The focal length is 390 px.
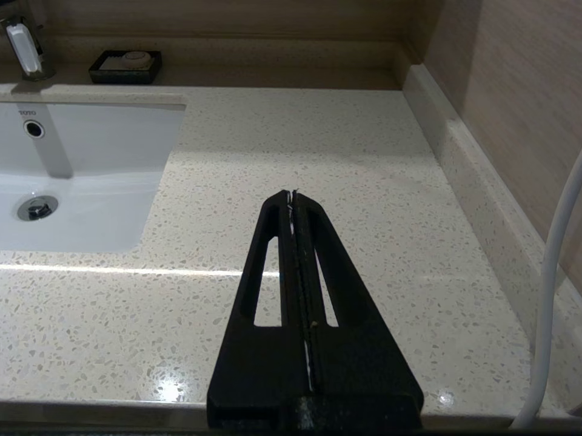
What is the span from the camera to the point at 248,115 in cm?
52.2

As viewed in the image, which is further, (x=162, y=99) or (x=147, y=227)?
(x=162, y=99)

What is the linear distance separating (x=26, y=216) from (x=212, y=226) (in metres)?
0.38

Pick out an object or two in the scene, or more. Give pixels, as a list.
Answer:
- white cable [570,200]

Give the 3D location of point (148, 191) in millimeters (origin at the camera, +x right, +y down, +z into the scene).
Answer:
(-226, -42, 604)

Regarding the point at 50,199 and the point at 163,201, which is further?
the point at 50,199

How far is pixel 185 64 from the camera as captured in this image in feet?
2.06

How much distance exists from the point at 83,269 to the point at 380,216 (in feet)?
0.93

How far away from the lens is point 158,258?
0.34 m

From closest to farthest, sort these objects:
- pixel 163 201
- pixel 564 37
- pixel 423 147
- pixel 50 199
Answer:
pixel 564 37
pixel 163 201
pixel 423 147
pixel 50 199

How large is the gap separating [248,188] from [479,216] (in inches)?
9.01

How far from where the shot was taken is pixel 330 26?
632 mm

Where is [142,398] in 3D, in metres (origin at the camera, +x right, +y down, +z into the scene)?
(-0.101, 0.123, 0.258)

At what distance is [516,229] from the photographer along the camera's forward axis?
0.34 meters

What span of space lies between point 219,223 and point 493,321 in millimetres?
249

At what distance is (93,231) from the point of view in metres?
0.54

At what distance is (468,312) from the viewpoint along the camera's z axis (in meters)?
0.33

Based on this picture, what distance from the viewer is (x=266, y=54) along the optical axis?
63.9 cm
